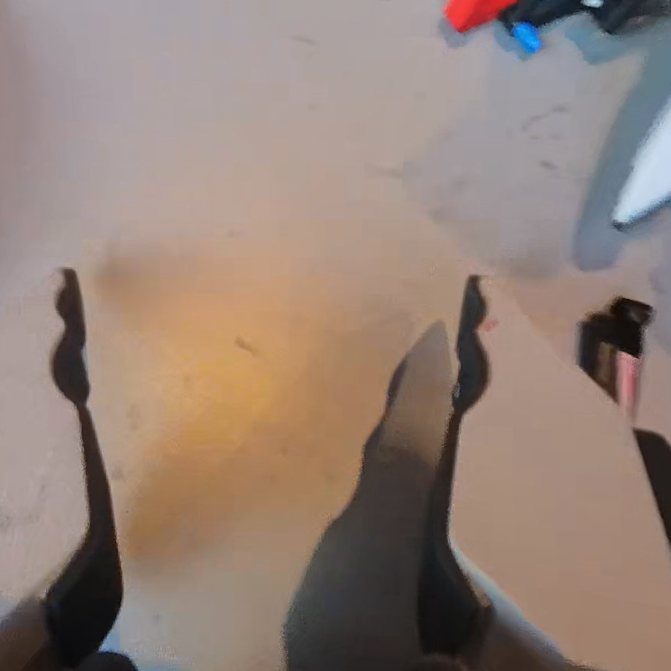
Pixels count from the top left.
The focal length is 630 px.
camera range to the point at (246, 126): 174 millimeters
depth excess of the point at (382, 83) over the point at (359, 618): 44 millimeters
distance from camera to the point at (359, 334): 165 millimeters
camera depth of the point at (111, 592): 76 millimeters
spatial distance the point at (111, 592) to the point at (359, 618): 83 millimeters
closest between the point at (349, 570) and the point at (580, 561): The point at (580, 561)
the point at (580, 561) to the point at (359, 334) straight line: 97 millimeters
